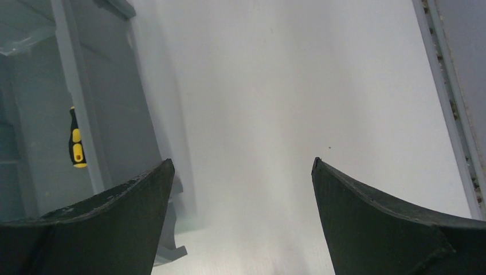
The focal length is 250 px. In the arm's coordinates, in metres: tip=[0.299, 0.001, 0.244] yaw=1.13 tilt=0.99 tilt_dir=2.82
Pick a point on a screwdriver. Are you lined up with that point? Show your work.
Screwdriver: pixel (76, 152)
Where the gripper would land if lowered vertically: (270, 162)
Gap right in the picture ≈ -0.307 m
Gap up in the picture ≈ 0.016 m
Picture right, in the arm's axes = (cos(yaw), sin(yaw)) = (cos(1.13), sin(1.13)) = (0.427, 0.904)
Picture up, in the arm's axes = (-sin(yaw), cos(yaw)) = (-0.904, 0.427)
Move = gap right × picture right + gap up × picture up = -0.307 × (0.427, 0.904) + 0.016 × (-0.904, 0.427) = (-0.146, -0.271) m
Goal = tip + move = (0.299, 0.001) + (-0.146, -0.271) = (0.153, -0.270) m
Length of the move = √((-0.146)² + (-0.271)²) = 0.308 m
Lined up (within 0.02 m)? 0.308 ≥ 0.02, so no
